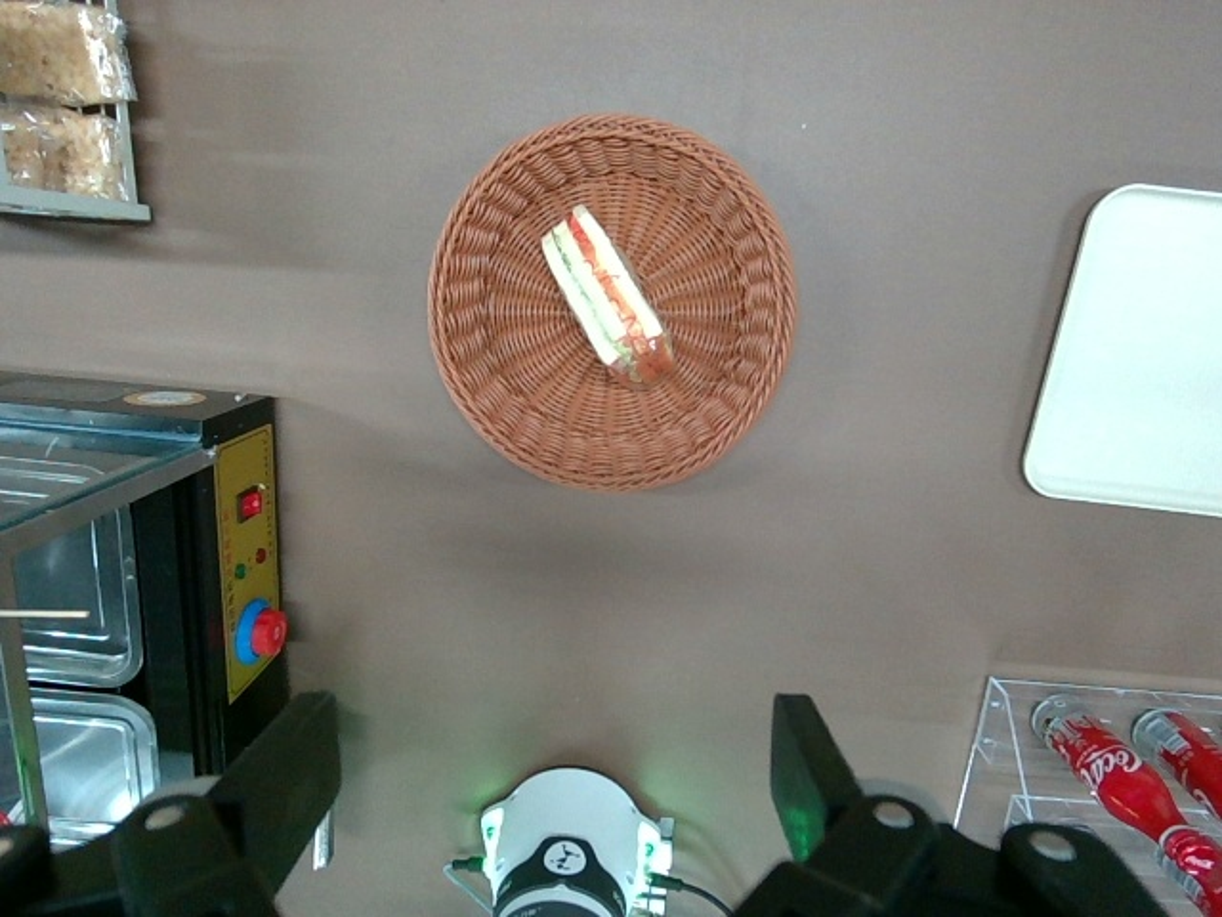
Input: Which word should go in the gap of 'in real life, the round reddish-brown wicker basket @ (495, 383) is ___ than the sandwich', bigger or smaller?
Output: bigger
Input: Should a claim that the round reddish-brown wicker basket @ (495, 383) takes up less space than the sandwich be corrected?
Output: yes
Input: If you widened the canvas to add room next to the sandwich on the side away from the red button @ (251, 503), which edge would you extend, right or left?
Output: right
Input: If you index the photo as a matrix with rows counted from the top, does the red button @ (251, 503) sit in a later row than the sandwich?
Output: yes
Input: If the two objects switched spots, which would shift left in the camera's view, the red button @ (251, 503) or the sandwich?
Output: the sandwich
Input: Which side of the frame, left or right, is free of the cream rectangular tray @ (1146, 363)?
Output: left
